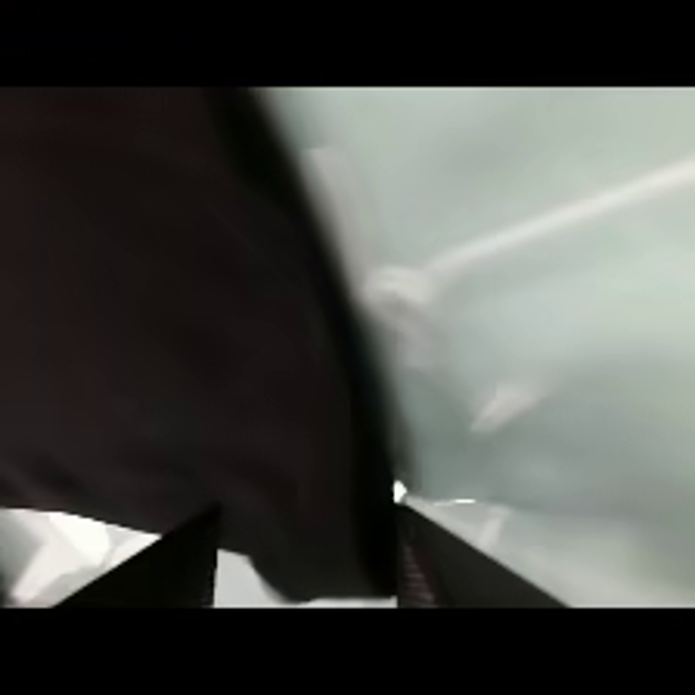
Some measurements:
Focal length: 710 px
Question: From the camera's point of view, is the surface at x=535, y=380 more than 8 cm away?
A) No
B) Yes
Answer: B

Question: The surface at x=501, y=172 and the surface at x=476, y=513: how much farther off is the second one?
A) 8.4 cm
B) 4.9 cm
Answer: B

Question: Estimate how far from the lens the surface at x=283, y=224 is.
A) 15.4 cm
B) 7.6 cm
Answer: A

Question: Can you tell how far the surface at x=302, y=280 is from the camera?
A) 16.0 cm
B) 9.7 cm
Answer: A

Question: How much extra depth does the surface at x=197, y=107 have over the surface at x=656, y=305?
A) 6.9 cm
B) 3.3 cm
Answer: B

